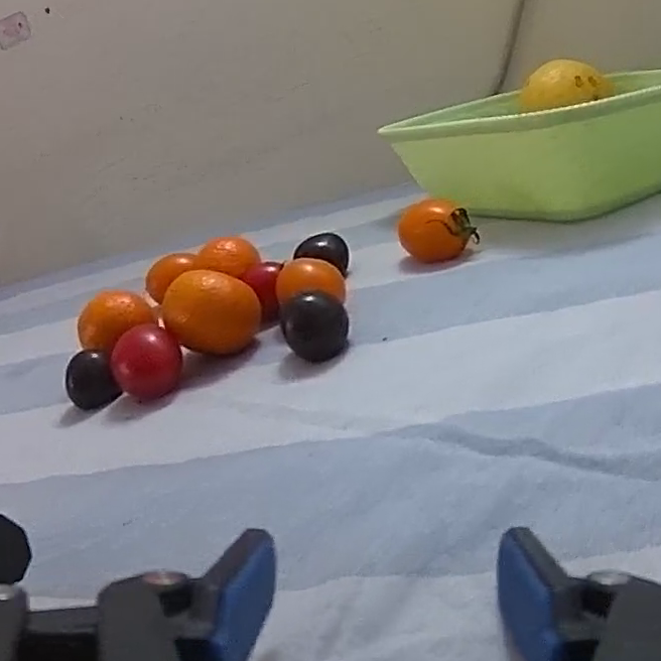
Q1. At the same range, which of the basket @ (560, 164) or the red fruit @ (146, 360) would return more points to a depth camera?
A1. the basket

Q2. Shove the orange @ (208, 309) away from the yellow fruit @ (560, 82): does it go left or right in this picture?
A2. left

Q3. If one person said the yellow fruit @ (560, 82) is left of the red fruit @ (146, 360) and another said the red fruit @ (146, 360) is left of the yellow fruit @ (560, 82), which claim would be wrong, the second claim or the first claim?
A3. the first claim

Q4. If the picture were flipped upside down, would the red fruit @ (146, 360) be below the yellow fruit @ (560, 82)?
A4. no

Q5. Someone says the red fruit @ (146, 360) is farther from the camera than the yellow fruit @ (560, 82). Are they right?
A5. no

